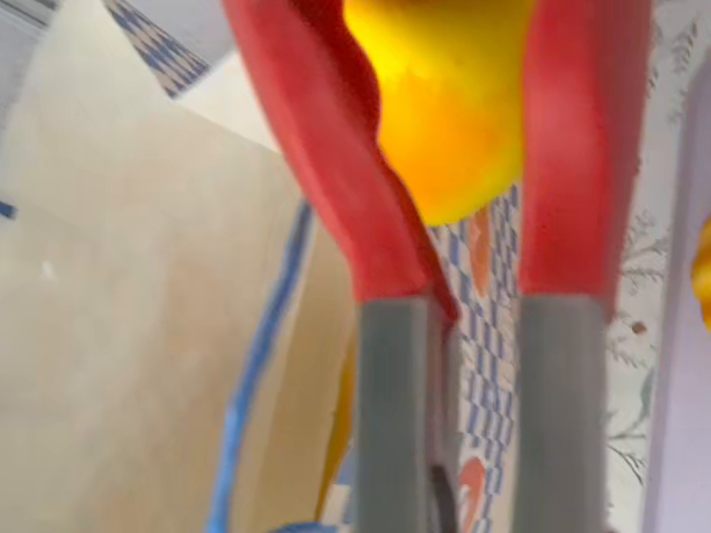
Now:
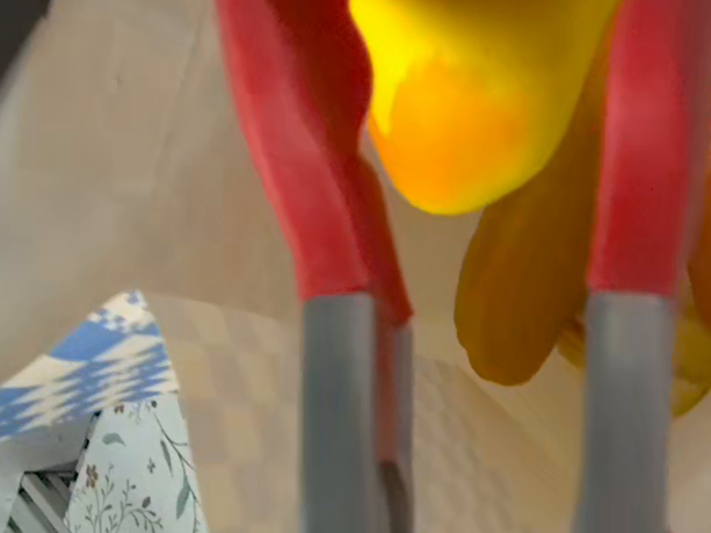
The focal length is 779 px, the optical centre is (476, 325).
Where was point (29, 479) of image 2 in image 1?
out of view
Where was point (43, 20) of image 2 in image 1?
out of view
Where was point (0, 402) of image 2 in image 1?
out of view
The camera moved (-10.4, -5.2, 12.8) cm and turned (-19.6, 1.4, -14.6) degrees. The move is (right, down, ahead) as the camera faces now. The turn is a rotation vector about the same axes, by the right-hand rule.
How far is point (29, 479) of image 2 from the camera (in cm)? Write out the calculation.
Match in image 1: out of view, so can't triangulate
Depth ~ 70.0 cm
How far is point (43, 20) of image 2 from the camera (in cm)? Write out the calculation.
Match in image 1: out of view, so can't triangulate
Depth ~ 15.8 cm
